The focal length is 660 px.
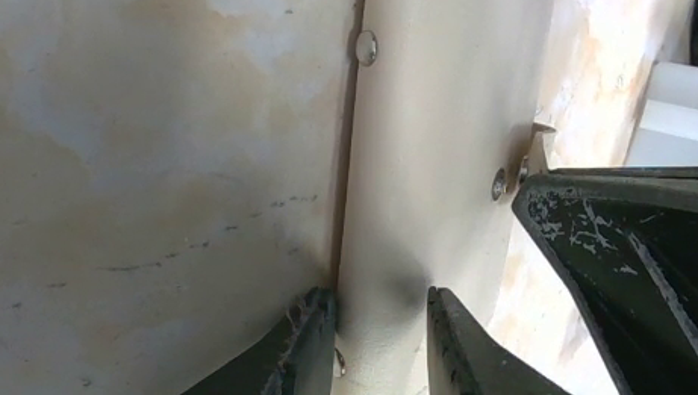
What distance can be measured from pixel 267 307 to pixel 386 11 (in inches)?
2.56

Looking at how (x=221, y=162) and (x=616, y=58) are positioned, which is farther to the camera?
(x=616, y=58)

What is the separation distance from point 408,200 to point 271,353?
0.054 m

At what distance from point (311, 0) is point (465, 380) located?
0.240ft

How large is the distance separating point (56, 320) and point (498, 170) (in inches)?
4.36

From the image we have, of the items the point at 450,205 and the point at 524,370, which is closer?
the point at 524,370

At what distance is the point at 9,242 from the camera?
9.0cm

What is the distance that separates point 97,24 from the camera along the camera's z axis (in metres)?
0.091

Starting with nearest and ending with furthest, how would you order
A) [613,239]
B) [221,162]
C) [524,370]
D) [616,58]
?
1. [524,370]
2. [221,162]
3. [613,239]
4. [616,58]

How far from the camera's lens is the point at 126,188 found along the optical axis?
0.335ft

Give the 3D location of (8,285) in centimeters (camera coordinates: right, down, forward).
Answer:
(-4.7, 1.2, 9.2)

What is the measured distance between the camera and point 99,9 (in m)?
0.090

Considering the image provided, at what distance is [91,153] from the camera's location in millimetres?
96

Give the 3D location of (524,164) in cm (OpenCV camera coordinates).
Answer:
(4.9, -0.9, 18.1)

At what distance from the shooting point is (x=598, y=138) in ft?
0.942

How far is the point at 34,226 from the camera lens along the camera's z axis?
0.092 metres

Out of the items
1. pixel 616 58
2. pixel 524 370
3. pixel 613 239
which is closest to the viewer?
pixel 524 370

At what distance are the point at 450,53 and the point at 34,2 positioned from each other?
0.081 metres

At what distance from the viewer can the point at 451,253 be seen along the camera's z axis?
162 millimetres

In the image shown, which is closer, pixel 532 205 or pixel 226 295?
pixel 226 295

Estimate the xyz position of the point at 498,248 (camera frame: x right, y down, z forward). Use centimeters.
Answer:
(4.4, 1.5, 19.0)

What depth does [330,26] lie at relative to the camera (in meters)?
0.128

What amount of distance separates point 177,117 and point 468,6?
0.216ft
